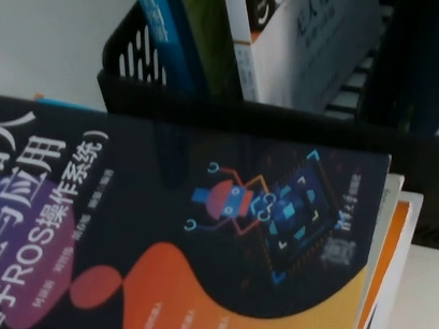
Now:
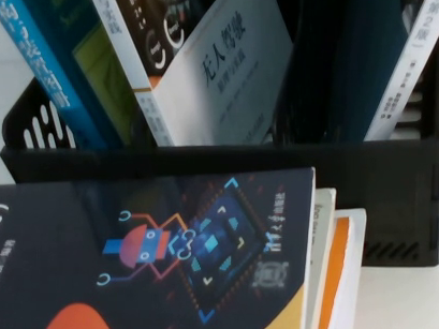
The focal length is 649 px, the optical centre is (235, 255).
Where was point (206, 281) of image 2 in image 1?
[281, 245]
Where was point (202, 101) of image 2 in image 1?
[289, 57]
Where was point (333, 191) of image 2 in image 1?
[402, 178]
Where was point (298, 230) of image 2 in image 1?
[368, 215]
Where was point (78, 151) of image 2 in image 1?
[169, 88]
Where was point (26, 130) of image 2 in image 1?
[121, 55]
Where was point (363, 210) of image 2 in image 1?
[421, 196]
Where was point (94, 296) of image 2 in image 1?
[181, 239]
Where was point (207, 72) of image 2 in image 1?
[299, 27]
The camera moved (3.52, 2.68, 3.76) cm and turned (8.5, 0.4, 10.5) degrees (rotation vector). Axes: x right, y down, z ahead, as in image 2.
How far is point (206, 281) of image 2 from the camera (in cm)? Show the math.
In image 1: (281, 245)
Lens distortion: small
Without the rotation = (281, 245) rotated by (-8.5, -0.4, -10.5) degrees = (283, 333)
Disparity in x = 283 - 206 = 77 px
Pixels from centre = 283 - 235 = 48 px
Depth = (focal length * move right - pixels from centre * move ahead) / disparity = (649 * 3.52 - 48 * 3.76) / 77 = (2284.48 - 180.48) / 77 = 2104 / 77 = 27.3 cm
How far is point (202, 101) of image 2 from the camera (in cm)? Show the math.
In image 1: (289, 57)
Lens distortion: small
Without the rotation = (289, 57) rotated by (-8.5, -0.4, -10.5) degrees = (256, 152)
Disparity in x = 256 - 202 = 54 px
Pixels from centre = 256 - 235 = 21 px
Depth = (focal length * move right - pixels from centre * move ahead) / disparity = (649 * 3.52 - 21 * 3.76) / 54 = (2284.48 - 78.96) / 54 = 2205.52 / 54 = 40.8 cm
